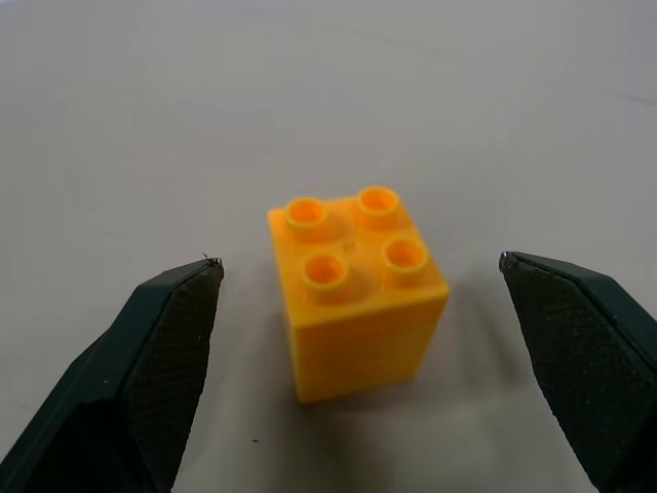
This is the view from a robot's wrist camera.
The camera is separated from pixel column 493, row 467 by 86 millimetres.
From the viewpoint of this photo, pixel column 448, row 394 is 95 millimetres away.
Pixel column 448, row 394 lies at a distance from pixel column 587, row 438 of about 32 millimetres.
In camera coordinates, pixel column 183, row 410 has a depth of 73 millimetres.
